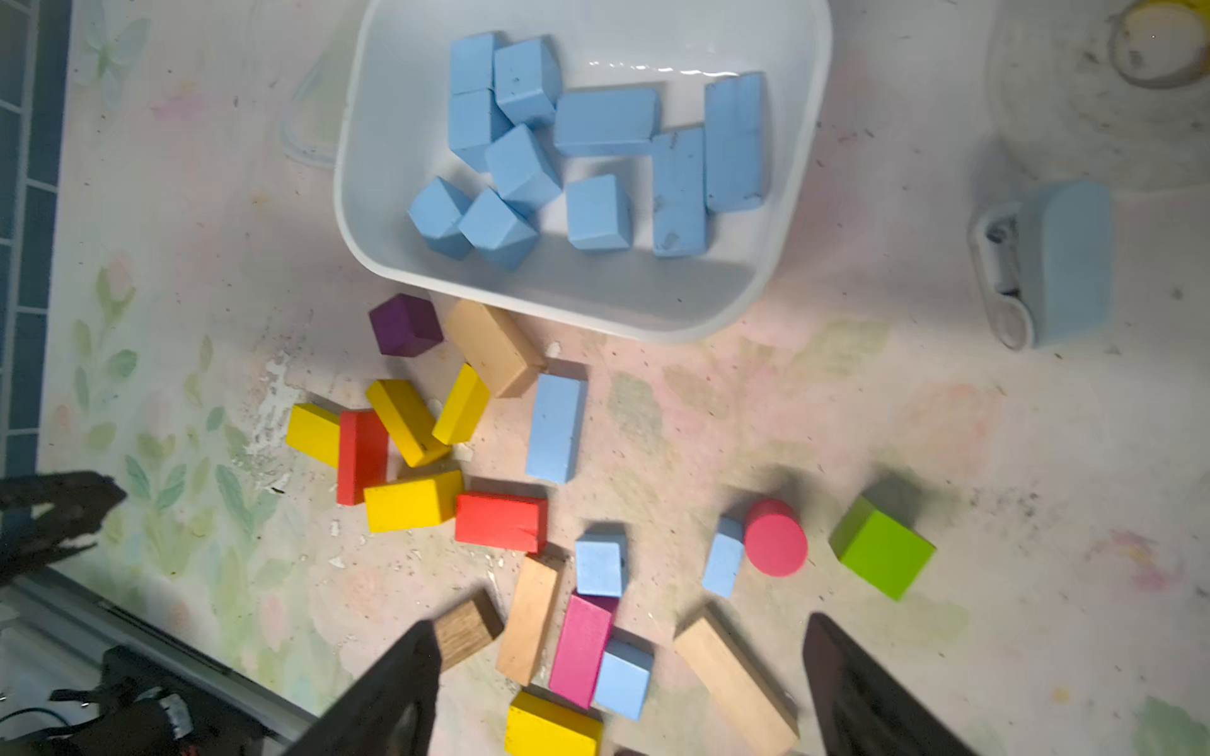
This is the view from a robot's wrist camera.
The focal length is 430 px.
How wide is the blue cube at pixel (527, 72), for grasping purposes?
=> 4.0 centimetres
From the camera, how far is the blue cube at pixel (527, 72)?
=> 24.6 centimetres
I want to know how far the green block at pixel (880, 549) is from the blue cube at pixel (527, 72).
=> 30.2 centimetres
